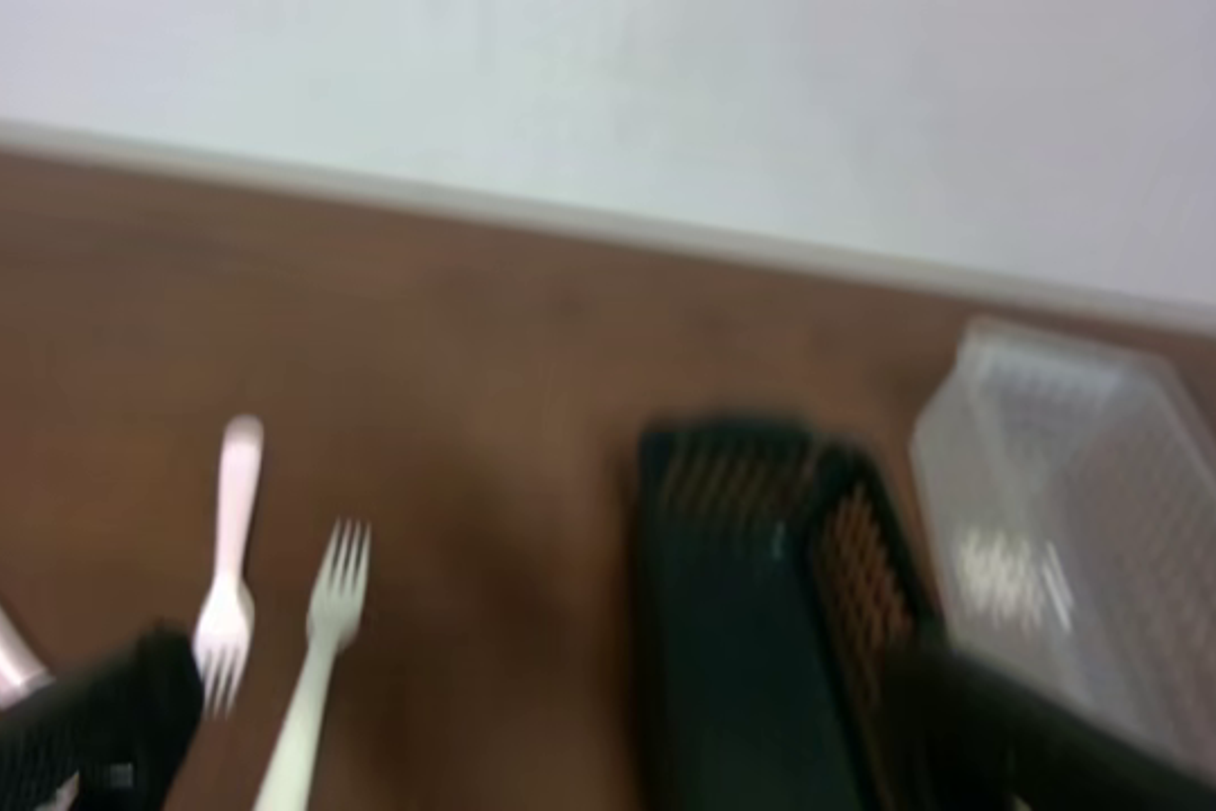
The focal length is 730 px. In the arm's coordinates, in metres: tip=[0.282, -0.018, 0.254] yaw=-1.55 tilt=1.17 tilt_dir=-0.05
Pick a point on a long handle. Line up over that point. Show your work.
Long handle: at (291, 762)
Spot straight below the gripper: below the image
Gap right in the image ≈ -0.063 m
Gap up in the image ≈ 0.054 m
Image right, in the arm's axes = (cos(yaw), sin(yaw)) = (cos(-1.55), sin(-1.55)) = (0.021, -1.000)
Image up, in the arm's axes = (-sin(yaw), cos(yaw)) = (1.000, 0.021)
Move = gap right × image right + gap up × image up = -0.063 × (0.021, -1.000) + 0.054 × (1.000, 0.021) = (0.053, 0.064) m
Target = tip + move = (0.282, -0.018) + (0.053, 0.064) = (0.335, 0.046) m
Length of the move = √(0.053² + 0.064²) = 0.083 m
Already lined up (within 0.02 m)? 0.083 ≥ 0.02, so no
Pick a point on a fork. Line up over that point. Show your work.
Fork: at (226, 618)
Spot straight below the gripper: below the image
Gap right in the image ≈ -0.107 m
Gap up in the image ≈ 0.117 m
Image right, in the arm's axes = (cos(yaw), sin(yaw)) = (cos(-1.55), sin(-1.55)) = (0.021, -1.000)
Image up, in the arm's axes = (-sin(yaw), cos(yaw)) = (1.000, 0.021)
Move = gap right × image right + gap up × image up = -0.107 × (0.021, -1.000) + 0.117 × (1.000, 0.021) = (0.115, 0.109) m
Target = tip + move = (0.282, -0.018) + (0.115, 0.109) = (0.397, 0.091) m
Length of the move = √(0.115² + 0.109²) = 0.158 m
Already lined up (within 0.02 m)? 0.158 ≥ 0.02, so no
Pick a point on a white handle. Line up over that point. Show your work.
White handle: at (242, 451)
Spot straight below the gripper: below the image
Gap right in the image ≈ -0.124 m
Gap up in the image ≈ 0.219 m
Image right, in the arm's axes = (cos(yaw), sin(yaw)) = (cos(-1.55), sin(-1.55)) = (0.021, -1.000)
Image up, in the arm's axes = (-sin(yaw), cos(yaw)) = (1.000, 0.021)
Move = gap right × image right + gap up × image up = -0.124 × (0.021, -1.000) + 0.219 × (1.000, 0.021) = (0.216, 0.129) m
Target = tip + move = (0.282, -0.018) + (0.216, 0.129) = (0.498, 0.111) m
Length of the move = √(0.216² + 0.129²) = 0.252 m
Already lined up (within 0.02 m)? 0.252 ≥ 0.02, so no
